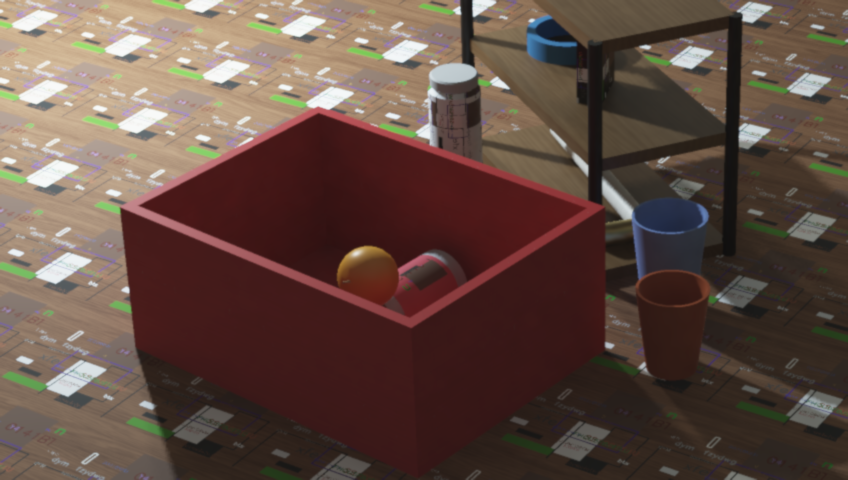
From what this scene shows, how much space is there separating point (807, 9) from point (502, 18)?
0.418 m

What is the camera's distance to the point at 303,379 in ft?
7.715

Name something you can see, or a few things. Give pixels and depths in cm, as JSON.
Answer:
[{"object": "jar", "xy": [456, 110], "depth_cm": 272.9}]

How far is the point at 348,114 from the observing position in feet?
9.870

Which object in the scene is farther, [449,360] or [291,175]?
[291,175]

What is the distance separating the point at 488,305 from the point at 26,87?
3.417 feet

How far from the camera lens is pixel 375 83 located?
121.53 inches

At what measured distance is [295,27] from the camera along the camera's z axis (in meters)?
3.256

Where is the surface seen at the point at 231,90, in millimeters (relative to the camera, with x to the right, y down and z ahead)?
(-251, -195, 3084)

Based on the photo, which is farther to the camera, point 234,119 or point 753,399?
point 234,119

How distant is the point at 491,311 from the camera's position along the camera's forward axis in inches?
90.69

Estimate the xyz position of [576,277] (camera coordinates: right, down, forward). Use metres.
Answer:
(0.155, 0.038, 2.403)

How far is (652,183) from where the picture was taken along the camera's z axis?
277.9 centimetres

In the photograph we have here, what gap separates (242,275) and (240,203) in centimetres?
23.0

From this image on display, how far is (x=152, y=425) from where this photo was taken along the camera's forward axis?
7.847ft

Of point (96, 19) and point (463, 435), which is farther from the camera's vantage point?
point (96, 19)

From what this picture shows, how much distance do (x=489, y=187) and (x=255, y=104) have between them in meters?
0.637

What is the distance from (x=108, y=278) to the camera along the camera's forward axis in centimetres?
266.0
